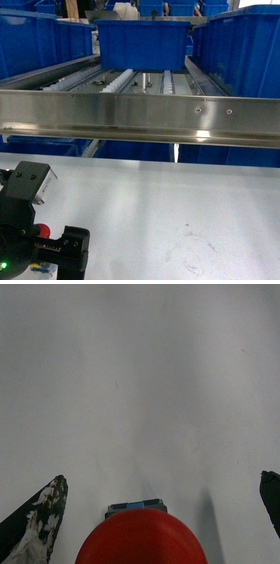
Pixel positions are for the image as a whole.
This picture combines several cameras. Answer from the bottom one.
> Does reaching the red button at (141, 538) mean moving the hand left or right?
left
